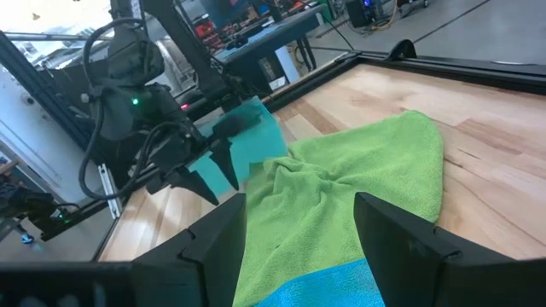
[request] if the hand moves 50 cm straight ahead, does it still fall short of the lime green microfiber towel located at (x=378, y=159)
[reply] no
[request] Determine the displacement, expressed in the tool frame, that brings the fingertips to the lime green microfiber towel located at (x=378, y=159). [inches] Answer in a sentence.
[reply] Using the gripper's own axes, the move from the fingertips to the lime green microfiber towel located at (x=378, y=159) is 5.1 in right, 3.1 in down and 9.8 in forward.
